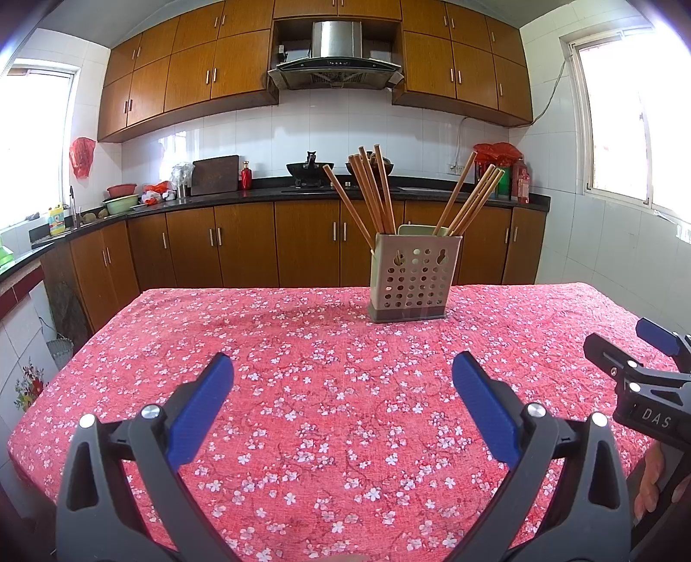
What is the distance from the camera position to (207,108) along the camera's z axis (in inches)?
58.50

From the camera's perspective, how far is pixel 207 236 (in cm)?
148.5

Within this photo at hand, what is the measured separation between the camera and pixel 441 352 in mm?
336

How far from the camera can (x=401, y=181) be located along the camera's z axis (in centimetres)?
197.5

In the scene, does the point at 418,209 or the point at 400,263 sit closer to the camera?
the point at 400,263

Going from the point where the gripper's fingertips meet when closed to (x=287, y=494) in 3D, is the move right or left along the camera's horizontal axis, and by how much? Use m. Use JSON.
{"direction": "left", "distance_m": 0.044}

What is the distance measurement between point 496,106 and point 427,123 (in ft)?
1.99

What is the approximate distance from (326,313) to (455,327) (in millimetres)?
215

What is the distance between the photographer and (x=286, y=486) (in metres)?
0.17

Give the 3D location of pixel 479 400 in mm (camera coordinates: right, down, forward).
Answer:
(51, 44, 83)

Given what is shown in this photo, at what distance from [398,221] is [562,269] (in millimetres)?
1271

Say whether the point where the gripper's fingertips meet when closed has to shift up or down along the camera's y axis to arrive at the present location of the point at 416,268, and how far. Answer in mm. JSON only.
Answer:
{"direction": "up", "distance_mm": 56}

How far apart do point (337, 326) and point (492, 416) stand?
13.29 inches

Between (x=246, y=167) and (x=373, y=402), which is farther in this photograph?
(x=246, y=167)

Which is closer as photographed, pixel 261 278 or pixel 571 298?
pixel 571 298

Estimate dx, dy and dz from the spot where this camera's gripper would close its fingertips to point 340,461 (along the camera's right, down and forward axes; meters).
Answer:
(-0.003, 0.120, 0.061)

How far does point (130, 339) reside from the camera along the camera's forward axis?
322 millimetres

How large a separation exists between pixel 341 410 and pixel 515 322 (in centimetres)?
35.1

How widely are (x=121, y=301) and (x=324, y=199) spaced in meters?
1.57

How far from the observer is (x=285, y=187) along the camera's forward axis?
1.73m

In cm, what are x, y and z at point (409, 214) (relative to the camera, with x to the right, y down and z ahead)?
(38.9, -40.3, 151.7)

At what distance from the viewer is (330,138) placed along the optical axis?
6.022ft

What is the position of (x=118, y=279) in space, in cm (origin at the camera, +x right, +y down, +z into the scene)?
(-155.2, -1.6, 133.3)

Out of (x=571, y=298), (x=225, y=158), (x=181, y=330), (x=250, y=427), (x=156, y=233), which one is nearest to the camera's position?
(x=250, y=427)

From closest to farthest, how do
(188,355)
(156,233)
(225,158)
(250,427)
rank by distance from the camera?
(250,427) → (188,355) → (156,233) → (225,158)

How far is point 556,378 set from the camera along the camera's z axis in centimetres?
25.5

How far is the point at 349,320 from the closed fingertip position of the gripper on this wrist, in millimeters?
291
